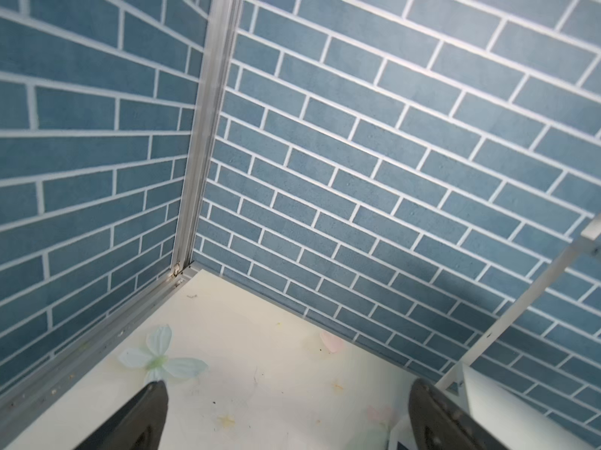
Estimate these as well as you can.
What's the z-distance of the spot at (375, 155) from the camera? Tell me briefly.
The spot at (375, 155) sits 43.0 centimetres from the camera.
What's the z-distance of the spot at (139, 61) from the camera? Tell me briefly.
The spot at (139, 61) sits 31.3 centimetres from the camera.
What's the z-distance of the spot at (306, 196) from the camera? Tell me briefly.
The spot at (306, 196) sits 47.3 centimetres from the camera.
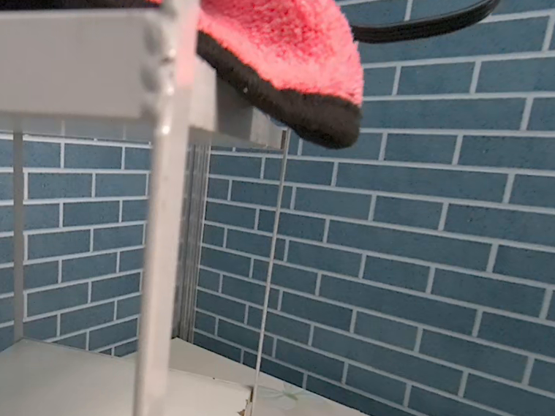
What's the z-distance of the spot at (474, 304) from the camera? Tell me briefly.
The spot at (474, 304) sits 74.6 centimetres from the camera.
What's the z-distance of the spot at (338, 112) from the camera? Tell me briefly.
The spot at (338, 112) sits 14.6 centimetres from the camera.
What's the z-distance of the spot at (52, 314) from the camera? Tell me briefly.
The spot at (52, 314) sits 69.7 centimetres from the camera.
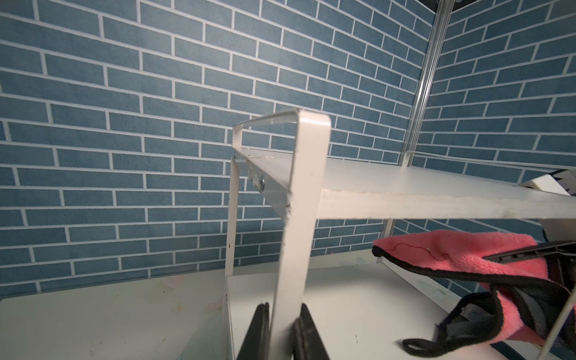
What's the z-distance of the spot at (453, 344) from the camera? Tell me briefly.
The spot at (453, 344) sits 21.2 centimetres from the camera.
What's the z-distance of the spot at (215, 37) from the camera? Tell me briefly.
The spot at (215, 37) sits 45.6 centimetres from the camera.
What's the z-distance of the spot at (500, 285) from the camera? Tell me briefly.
The spot at (500, 285) sits 19.9 centimetres from the camera.
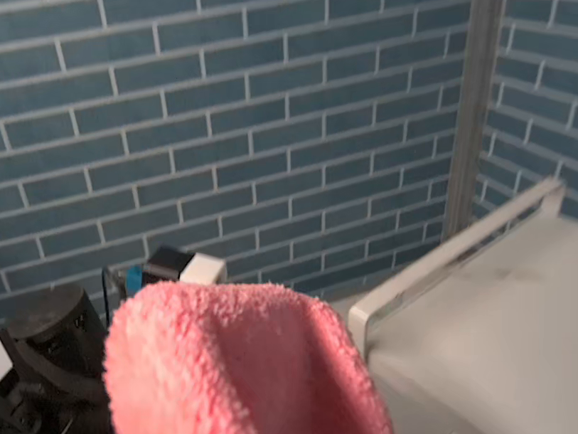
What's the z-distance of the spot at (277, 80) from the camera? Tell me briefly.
The spot at (277, 80) sits 73.1 centimetres from the camera.
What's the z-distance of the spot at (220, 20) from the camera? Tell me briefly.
The spot at (220, 20) sits 65.8 centimetres from the camera.
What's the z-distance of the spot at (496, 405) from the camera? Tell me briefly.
The spot at (496, 405) sits 25.5 centimetres from the camera.
